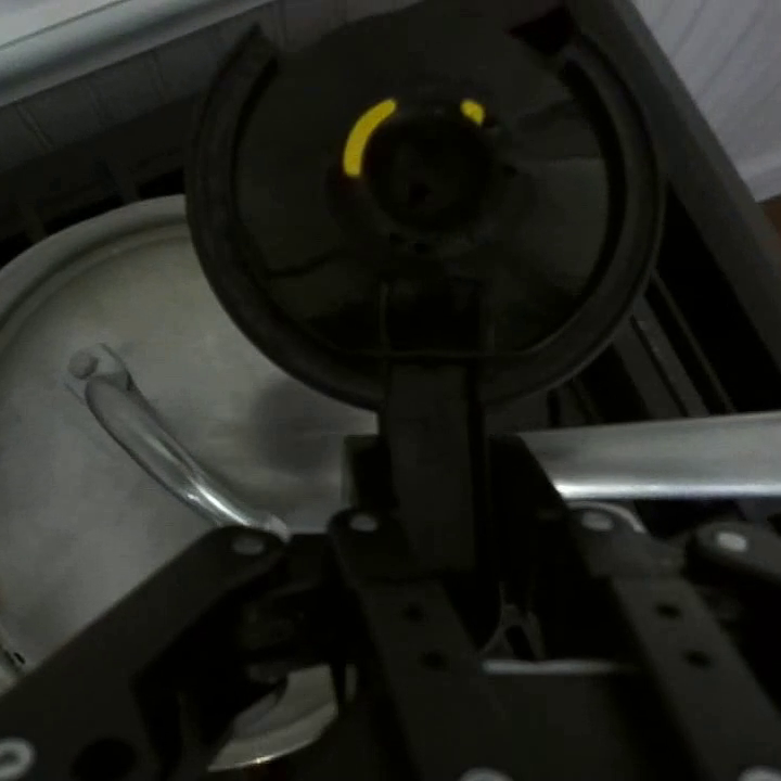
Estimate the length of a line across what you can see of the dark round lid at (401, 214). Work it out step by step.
Actual span ≈ 9.6 cm
Edge pixels: (199, 255), (654, 164)
Apparent span = sqrt((654 - 199)^2 + (255 - 164)^2) = 464 px
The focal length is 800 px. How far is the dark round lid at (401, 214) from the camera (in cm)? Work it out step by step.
Depth = focal length * actual span / apparent span = 800 * 9.6 / 464 = 16.6 cm
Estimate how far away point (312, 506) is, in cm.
26.7
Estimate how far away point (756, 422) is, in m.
0.257
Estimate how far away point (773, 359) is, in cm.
37.1
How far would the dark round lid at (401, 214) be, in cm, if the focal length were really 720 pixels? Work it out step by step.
Depth = focal length * actual span / apparent span = 720 * 9.6 / 464 = 14.9 cm
